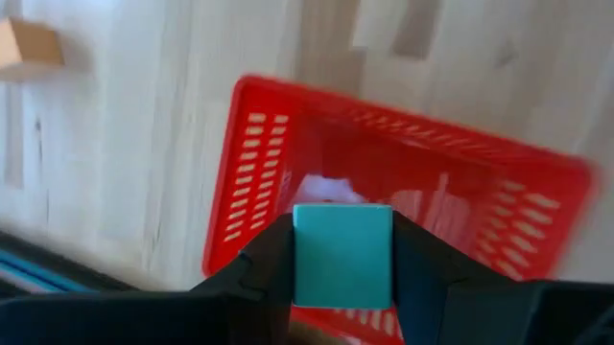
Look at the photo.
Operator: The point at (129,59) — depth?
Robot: Approximately 9.0 in.
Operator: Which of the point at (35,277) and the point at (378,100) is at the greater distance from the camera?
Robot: The point at (35,277).
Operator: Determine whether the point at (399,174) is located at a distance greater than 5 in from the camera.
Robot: Yes.
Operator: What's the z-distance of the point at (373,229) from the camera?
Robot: Approximately 3.6 in.
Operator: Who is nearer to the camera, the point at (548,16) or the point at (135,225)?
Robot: The point at (548,16).
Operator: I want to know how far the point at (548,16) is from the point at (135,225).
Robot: Approximately 12.2 in.
